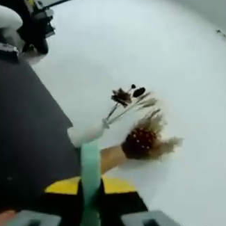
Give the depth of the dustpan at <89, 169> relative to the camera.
Approximately 90 millimetres.

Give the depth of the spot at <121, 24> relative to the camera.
Approximately 1082 millimetres.

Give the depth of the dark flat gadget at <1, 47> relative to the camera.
Approximately 157 millimetres.

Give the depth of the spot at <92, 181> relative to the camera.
Approximately 90 millimetres.

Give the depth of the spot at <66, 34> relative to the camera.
Approximately 1088 millimetres.

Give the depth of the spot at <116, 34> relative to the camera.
Approximately 1009 millimetres.

